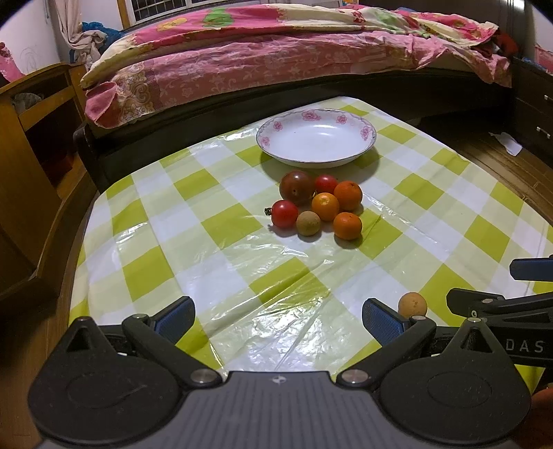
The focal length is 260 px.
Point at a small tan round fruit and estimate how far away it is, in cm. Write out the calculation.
Location: (308, 223)
Edges: (308, 210), (308, 236)
Span in pixels = 236 - 210 = 26 px
Physical span: about 2.6 cm
Distance = focal length * physical span / span in pixels = 260 * 2.6 / 26 = 26.0 cm
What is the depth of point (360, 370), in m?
0.062
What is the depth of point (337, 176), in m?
0.334
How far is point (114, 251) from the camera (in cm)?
27.9
